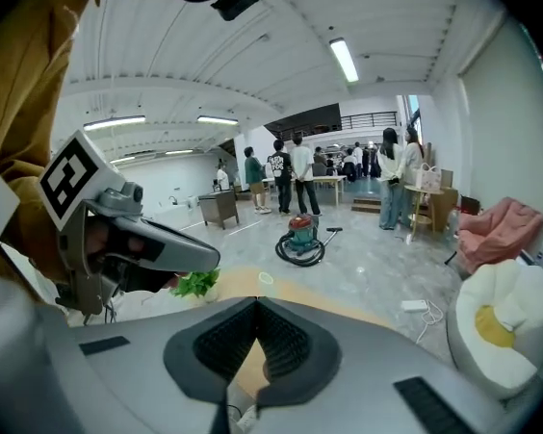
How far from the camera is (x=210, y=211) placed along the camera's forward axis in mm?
3035

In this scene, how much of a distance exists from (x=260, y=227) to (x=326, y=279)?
1.754 meters

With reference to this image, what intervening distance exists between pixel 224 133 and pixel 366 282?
6.144 metres

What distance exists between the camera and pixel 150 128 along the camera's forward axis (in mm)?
2745

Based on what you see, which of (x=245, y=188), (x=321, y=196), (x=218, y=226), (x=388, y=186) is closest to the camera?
(x=388, y=186)

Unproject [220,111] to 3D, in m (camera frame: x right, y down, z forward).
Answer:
(-1.315, -2.920, 3.371)

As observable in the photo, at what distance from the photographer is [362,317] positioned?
474 millimetres

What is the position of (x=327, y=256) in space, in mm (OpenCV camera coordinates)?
(692, 474, 1692)

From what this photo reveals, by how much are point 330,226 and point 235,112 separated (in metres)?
3.970

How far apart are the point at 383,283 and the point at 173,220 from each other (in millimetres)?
4339

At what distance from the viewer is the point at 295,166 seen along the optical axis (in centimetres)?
286.6

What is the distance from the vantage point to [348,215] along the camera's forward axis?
115.96 inches

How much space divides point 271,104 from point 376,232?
3.922 m

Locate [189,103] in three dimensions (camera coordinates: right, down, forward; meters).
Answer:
(-1.783, -2.608, 2.531)

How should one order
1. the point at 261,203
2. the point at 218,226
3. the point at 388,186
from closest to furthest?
the point at 388,186
the point at 218,226
the point at 261,203

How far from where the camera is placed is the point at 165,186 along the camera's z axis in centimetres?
517.3

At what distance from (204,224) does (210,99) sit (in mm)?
3051

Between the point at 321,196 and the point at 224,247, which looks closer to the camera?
the point at 224,247

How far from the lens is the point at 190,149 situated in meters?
5.371

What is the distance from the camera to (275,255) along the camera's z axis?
6.091ft

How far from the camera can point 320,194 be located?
14.935 feet

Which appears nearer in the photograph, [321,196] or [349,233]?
[349,233]

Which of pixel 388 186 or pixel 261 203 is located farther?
pixel 261 203
